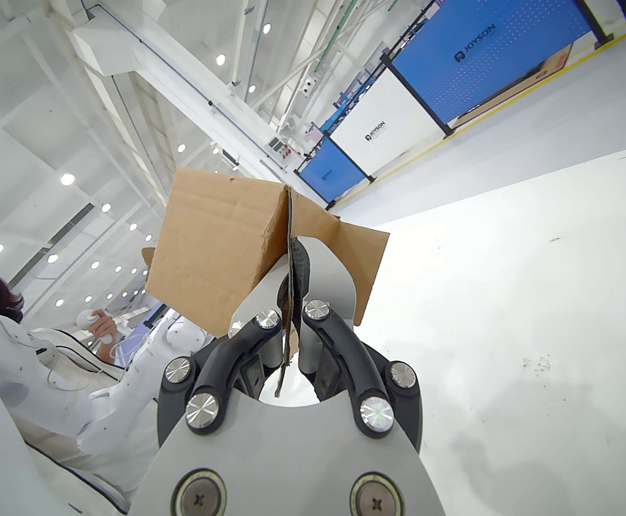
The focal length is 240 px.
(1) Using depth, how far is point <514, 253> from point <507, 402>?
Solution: 19.7 cm
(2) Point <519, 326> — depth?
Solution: 24.2 cm
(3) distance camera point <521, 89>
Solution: 184.7 cm
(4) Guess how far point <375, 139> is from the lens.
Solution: 323.7 cm
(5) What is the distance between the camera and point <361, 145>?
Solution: 341.6 cm
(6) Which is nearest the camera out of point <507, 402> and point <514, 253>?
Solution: point <507, 402>
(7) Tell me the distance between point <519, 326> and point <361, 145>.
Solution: 367.3 cm
